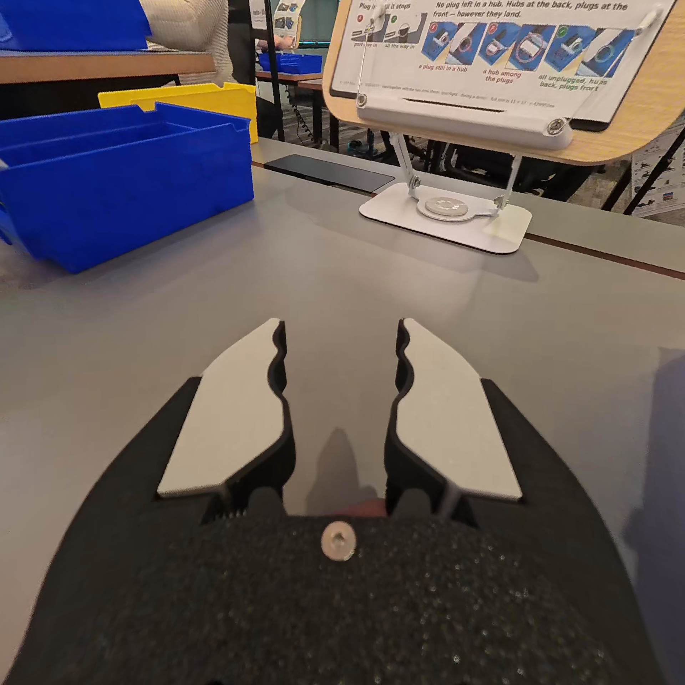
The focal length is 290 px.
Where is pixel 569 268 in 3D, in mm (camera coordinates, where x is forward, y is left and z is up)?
(336, -265, 87)

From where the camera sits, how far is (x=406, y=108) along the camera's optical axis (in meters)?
0.29

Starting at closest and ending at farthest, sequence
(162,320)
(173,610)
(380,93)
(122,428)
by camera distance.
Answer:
(173,610)
(122,428)
(162,320)
(380,93)

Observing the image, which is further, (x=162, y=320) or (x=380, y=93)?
(x=380, y=93)

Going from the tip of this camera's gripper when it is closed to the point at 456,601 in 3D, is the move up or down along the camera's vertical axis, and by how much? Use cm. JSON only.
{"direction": "down", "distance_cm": 4.8}

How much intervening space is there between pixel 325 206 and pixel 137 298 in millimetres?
290

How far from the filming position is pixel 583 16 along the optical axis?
233 millimetres

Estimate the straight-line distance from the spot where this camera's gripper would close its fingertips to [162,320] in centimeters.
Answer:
20.2

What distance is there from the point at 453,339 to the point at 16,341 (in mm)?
371

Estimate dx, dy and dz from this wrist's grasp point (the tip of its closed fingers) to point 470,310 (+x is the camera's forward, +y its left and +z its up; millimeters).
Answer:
(136, -125, 21)

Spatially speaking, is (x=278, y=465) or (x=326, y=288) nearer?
(x=278, y=465)

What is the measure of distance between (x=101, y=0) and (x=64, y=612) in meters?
1.09

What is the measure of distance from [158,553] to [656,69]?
0.41m

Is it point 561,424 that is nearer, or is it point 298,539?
point 298,539

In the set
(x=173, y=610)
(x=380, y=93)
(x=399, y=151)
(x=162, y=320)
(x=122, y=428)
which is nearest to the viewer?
(x=173, y=610)

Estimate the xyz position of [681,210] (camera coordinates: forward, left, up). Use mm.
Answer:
(2263, -2673, 1038)

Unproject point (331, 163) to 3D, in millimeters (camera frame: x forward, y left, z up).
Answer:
(591, 22, 367)

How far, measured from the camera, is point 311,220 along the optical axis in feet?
1.34

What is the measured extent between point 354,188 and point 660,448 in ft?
1.65

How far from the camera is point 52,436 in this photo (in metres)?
0.18

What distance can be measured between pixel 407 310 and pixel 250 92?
662mm

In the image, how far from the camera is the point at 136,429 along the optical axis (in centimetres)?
18.9

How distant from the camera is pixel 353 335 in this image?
0.25 meters

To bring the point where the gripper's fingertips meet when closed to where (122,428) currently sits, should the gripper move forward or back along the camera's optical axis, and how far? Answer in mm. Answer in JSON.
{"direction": "forward", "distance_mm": 46}

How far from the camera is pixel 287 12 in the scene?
2.60 m

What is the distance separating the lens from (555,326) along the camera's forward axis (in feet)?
0.87

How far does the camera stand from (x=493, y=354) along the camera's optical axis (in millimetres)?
242
